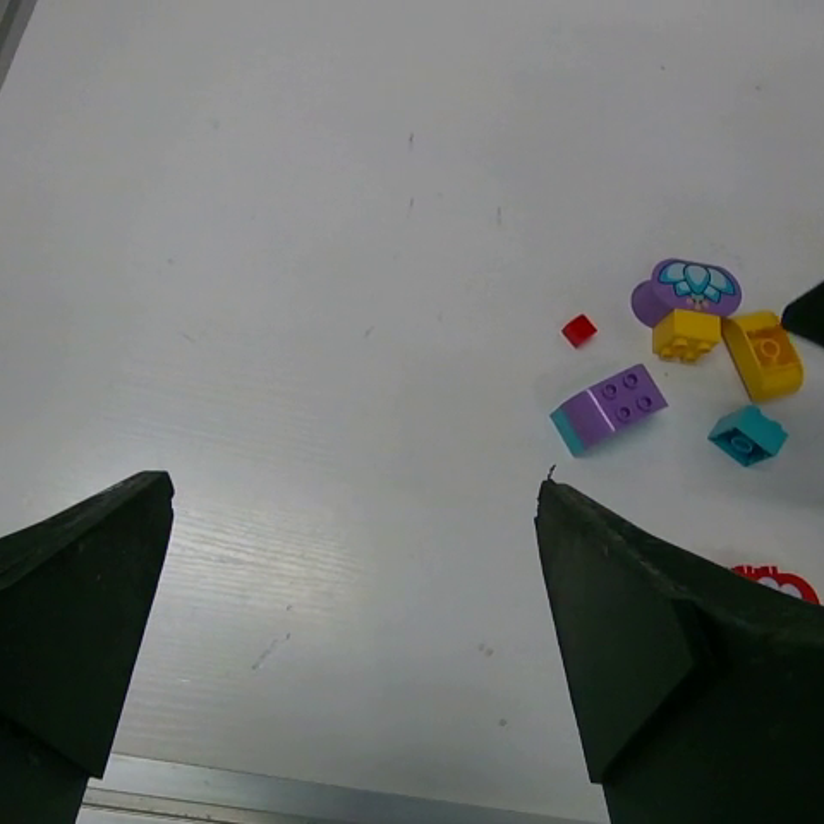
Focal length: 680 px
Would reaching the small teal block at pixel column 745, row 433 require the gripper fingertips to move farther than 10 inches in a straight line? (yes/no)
yes

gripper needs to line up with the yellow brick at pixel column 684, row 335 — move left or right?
right

